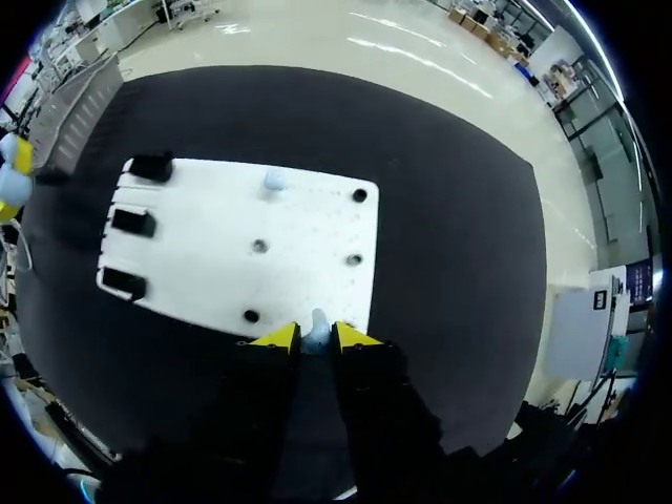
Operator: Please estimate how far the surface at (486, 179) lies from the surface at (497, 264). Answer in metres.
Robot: approx 0.127 m
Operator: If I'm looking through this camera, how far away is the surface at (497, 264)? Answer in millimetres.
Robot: 232 mm or so.
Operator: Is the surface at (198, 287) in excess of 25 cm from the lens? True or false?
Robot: False
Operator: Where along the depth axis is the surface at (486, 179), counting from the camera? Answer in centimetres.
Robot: Depth: 25.6 cm.
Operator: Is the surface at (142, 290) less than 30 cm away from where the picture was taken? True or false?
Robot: True
